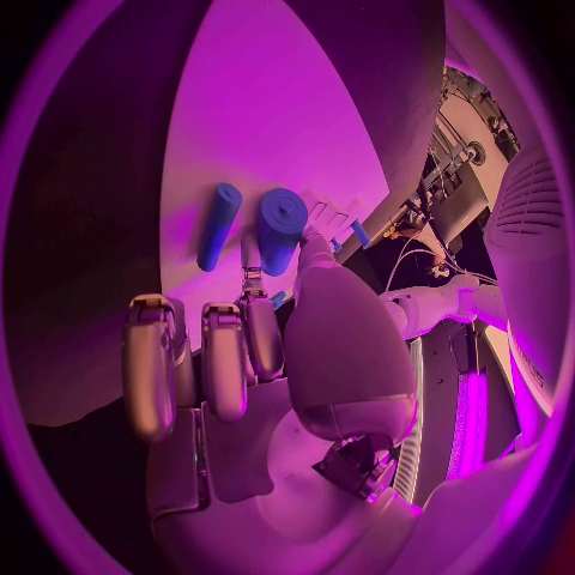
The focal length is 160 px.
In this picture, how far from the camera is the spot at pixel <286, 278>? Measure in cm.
Roughly 31.0 cm from the viewpoint.
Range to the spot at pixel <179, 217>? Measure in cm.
About 7.5 cm.
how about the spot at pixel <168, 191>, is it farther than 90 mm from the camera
Nope
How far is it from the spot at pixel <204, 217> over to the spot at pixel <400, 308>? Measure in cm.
Around 41.8 cm.
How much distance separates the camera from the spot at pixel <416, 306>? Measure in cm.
Somewhere near 31.9 cm.
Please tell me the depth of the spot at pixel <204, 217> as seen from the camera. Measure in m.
The spot at pixel <204, 217> sits about 0.088 m away.
